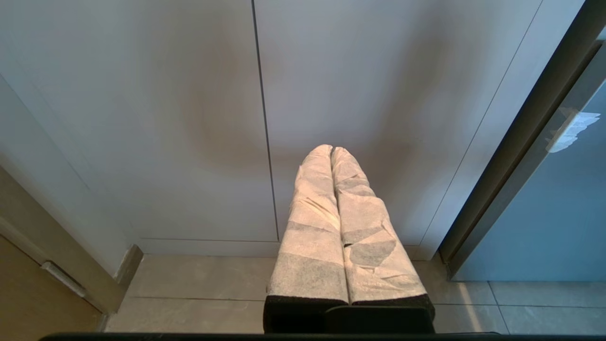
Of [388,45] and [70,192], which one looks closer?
[388,45]

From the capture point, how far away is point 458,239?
93.8 cm

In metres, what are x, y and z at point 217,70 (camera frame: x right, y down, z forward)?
(-0.160, -0.190, 0.574)

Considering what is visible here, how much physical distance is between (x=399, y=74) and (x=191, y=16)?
1.235ft

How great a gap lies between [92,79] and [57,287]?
0.511 m

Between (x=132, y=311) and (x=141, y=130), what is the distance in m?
0.615

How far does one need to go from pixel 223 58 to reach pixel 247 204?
43.2 cm

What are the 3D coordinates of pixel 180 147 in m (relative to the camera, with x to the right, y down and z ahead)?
(-0.282, -0.059, 0.712)

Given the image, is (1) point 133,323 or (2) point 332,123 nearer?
(2) point 332,123

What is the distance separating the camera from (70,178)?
2.437ft

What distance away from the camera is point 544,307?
0.966 meters

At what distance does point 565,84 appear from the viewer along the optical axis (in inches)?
22.17

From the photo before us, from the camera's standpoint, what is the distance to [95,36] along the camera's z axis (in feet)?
1.721

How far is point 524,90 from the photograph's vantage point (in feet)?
1.967

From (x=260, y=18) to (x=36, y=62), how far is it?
416 millimetres

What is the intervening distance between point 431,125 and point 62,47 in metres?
0.711

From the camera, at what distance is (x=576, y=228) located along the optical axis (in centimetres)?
78.4

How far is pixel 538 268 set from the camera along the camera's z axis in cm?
94.9

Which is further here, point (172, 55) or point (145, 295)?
point (145, 295)

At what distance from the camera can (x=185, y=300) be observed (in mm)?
975

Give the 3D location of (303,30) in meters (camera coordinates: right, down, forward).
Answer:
(-0.001, -0.239, 0.520)
